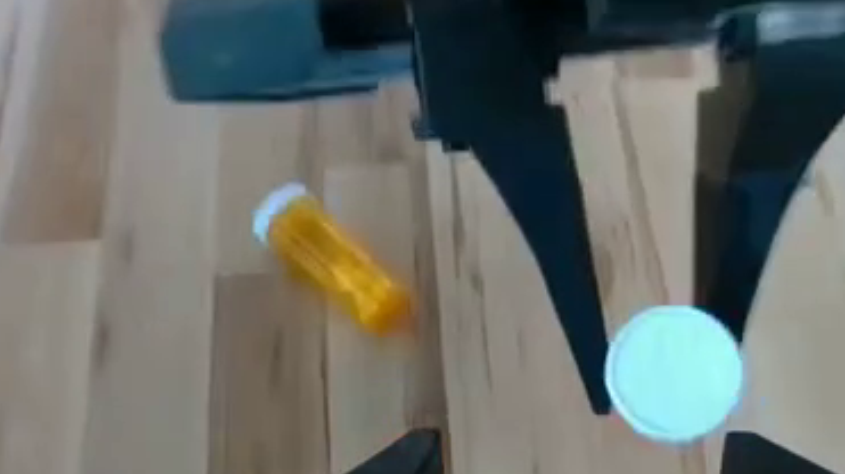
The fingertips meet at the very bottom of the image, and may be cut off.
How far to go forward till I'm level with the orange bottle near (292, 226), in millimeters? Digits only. 181
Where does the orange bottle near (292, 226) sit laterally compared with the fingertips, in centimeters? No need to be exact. left: 10
